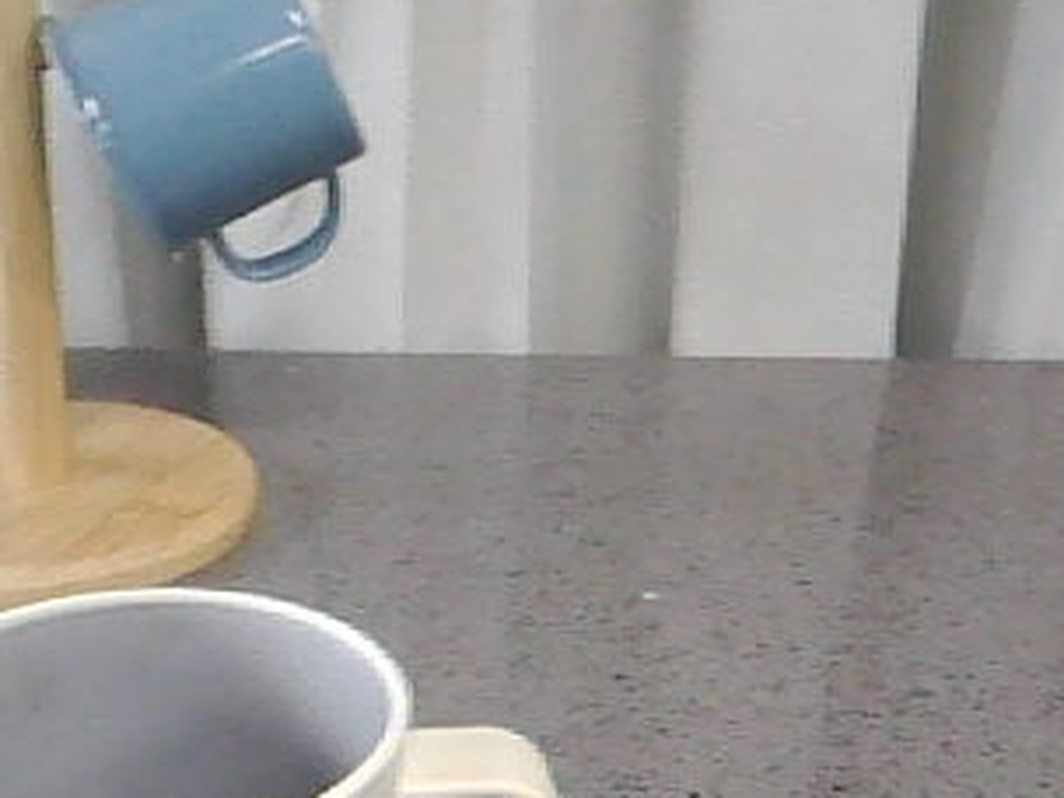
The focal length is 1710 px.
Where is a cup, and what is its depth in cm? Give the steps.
Location: (204, 92)
Edges: (113, 174), (325, 68)
Span in the image = sqrt((325 - 113)^2 + (174 - 68)^2) = 237 px
True span ≈ 6.5 cm
Distance from the camera = focal length * true span / span in the image = 1710 * 6.5 / 237 = 46.9 cm
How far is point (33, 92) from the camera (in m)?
0.48
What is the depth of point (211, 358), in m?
0.66
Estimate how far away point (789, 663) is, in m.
0.48
